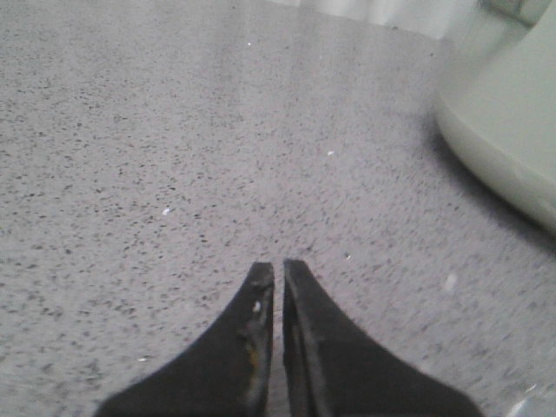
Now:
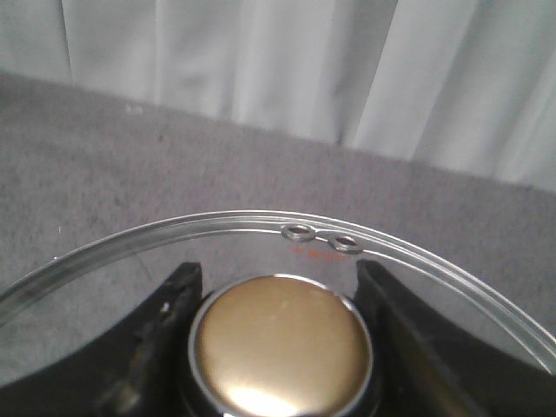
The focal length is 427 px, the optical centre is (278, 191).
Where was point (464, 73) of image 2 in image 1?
out of view
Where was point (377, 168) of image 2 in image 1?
[268, 7]
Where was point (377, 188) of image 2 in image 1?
[269, 15]
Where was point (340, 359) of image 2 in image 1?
out of view
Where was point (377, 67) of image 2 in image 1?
out of view
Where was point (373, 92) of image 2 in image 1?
out of view
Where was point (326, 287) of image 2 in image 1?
out of view
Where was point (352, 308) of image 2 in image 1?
moved
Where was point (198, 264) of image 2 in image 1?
on the gripper
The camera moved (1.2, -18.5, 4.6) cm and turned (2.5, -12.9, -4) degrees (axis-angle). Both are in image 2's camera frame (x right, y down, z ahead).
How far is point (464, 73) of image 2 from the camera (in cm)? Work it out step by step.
Match in image 1: out of view, so can't triangulate
Estimated depth ≈ 49.4 cm
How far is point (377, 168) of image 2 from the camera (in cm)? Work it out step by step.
Match in image 1: (268, 7)
Lens distortion: small
Corrected for the turn = (268, 7) rotated by (-2.5, 12.9, 4) degrees = (377, 28)
Shift in y = 28 - 168 = -140 px
Pixels from centre = 28 - 191 = -163 px
Depth = (focal length * move down - pixels from centre * move ahead) / shift = (427 * (-18.5) - (-163) * 4.6) / (-140) = (-7899.5 - (-749.8)) / (-140) = -7149.7 / (-140) = 51.1 cm
